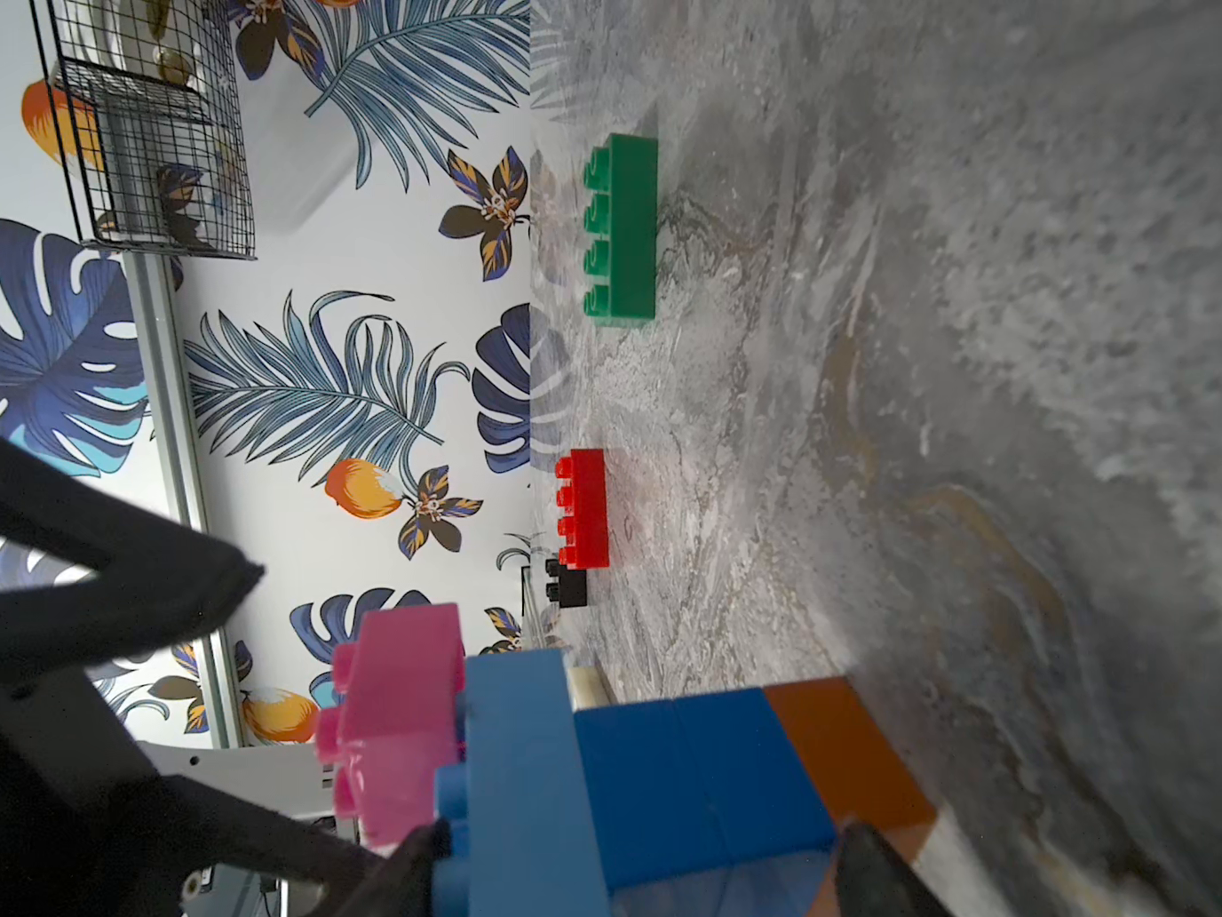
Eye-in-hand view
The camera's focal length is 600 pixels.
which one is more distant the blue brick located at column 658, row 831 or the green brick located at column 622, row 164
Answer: I'd go with the green brick.
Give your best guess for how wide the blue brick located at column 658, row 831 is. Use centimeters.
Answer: I'd say 1.8 centimeters.
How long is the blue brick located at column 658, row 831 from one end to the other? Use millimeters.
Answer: around 29 millimeters
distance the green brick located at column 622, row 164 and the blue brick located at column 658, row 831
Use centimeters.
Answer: Straight line: 22.1 centimeters.
